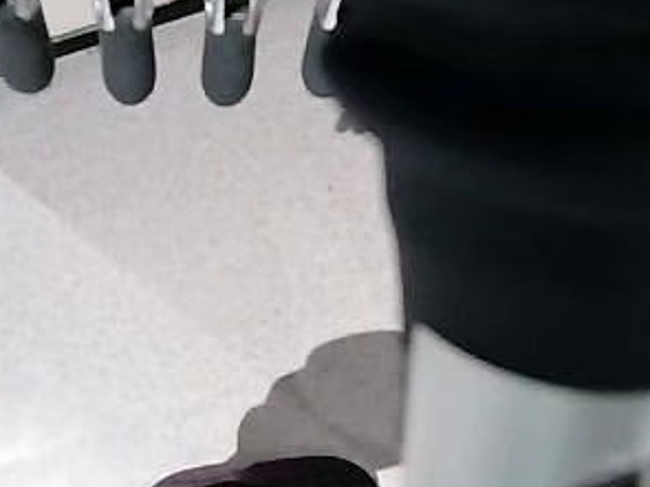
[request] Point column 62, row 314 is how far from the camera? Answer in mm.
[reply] approximately 546 millimeters
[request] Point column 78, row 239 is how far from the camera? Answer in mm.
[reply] approximately 573 millimeters
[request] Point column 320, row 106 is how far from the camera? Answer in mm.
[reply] approximately 649 millimeters
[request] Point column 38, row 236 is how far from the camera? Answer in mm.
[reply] approximately 568 millimeters
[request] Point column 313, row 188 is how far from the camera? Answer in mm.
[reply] approximately 618 millimeters
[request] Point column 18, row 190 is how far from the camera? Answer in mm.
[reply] approximately 582 millimeters
